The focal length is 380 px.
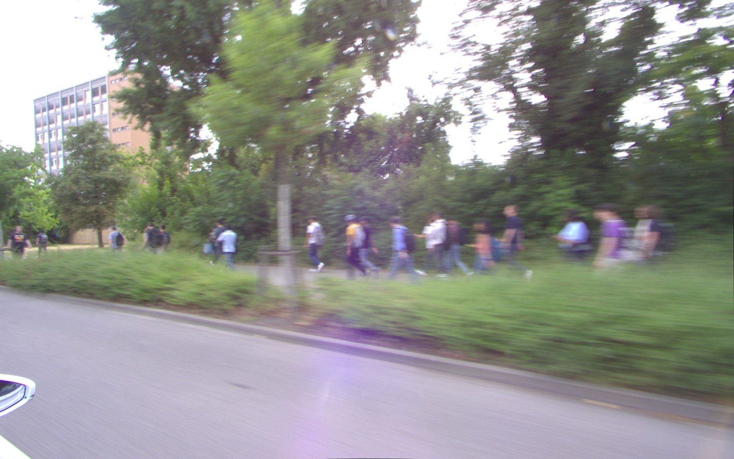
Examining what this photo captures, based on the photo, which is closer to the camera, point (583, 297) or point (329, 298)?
point (583, 297)

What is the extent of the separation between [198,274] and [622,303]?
7.31m

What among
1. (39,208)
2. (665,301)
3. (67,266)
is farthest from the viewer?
(39,208)

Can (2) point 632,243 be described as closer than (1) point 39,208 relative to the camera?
Yes

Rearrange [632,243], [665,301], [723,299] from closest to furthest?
[723,299] < [665,301] < [632,243]

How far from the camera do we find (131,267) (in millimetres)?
8416

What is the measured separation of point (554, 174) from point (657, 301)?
26.6ft

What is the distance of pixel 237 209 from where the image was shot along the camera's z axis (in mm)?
14758

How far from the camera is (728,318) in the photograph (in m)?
3.23

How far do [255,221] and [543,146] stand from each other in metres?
11.2

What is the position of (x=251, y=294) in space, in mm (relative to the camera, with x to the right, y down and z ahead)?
(-2104, 1012, 6804)

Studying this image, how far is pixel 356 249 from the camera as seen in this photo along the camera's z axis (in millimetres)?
9695

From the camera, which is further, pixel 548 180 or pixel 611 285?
pixel 548 180

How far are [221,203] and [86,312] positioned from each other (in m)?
8.89

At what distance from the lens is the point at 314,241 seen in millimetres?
11854

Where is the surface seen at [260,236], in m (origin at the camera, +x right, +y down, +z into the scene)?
(-4.50, 0.00, 15.78)

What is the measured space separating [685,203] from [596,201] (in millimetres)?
1849

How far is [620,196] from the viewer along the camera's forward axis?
10378 mm

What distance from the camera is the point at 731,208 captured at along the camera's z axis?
27.5 ft

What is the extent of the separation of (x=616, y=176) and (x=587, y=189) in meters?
0.81

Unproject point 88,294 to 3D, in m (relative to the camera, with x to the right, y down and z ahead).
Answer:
(-6.50, 1.31, 8.75)

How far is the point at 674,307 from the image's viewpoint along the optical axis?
3.64m

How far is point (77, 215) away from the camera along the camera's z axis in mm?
32604
